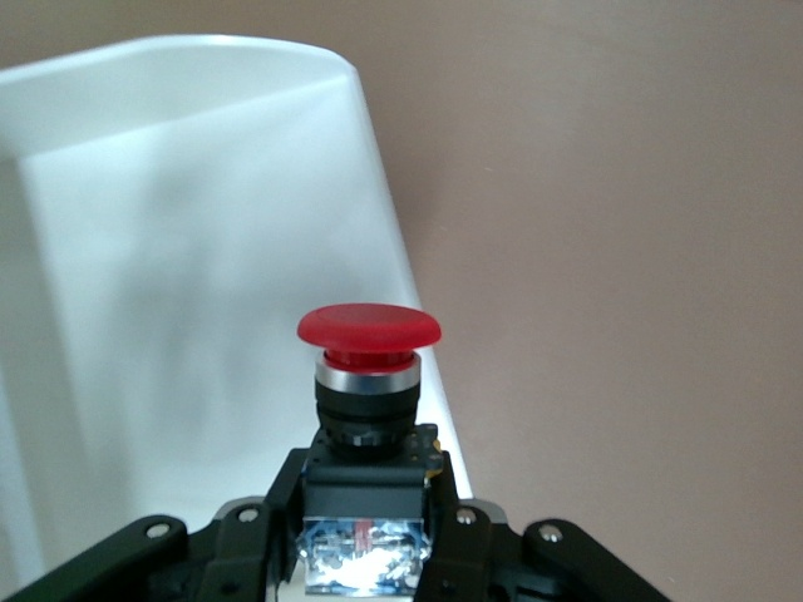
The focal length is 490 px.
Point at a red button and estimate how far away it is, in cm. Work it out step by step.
Position in the image: (366, 337)
Opposite edges: (301, 337), (439, 337)
Size in the image = 439 - 301 = 138 px
Actual size ≈ 3.8 cm
Distance = focal length * actual size / size in the image = 490 * 3.8 / 138 = 13.5 cm
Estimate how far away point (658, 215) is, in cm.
39.9
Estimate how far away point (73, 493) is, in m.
0.285
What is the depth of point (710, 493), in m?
0.385
